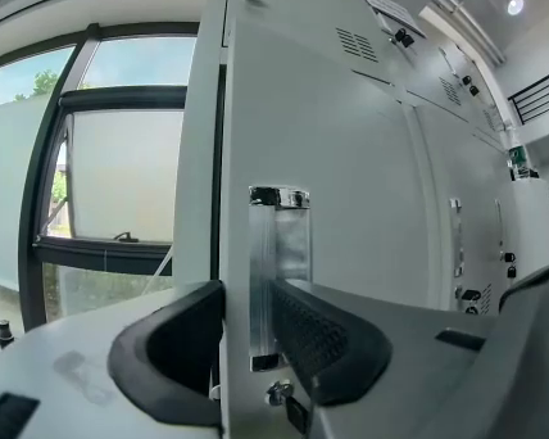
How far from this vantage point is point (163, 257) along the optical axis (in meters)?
0.78

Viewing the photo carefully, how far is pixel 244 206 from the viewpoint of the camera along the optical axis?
0.363 ft

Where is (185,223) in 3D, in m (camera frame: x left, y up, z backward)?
(0.067, -0.005, -0.138)

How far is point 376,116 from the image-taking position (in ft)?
0.58

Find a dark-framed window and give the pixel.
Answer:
[116, 181]

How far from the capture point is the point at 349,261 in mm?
144

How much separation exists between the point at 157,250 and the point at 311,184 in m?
0.86

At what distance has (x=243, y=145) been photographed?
114 mm

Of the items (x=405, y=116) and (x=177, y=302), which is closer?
(x=177, y=302)

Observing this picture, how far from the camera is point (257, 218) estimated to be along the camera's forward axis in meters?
0.11

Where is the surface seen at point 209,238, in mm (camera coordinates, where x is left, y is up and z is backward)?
(49, -15, -143)

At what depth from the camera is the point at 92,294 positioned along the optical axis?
2.429 feet

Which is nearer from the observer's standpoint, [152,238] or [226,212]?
[226,212]

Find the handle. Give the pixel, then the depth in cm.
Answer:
(281, 258), 11.9 cm

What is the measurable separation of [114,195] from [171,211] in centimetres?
33.8

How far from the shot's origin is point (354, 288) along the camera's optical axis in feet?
0.48

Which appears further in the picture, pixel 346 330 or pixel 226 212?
pixel 226 212

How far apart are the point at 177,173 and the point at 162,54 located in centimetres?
137.4

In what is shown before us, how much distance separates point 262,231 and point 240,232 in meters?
0.01
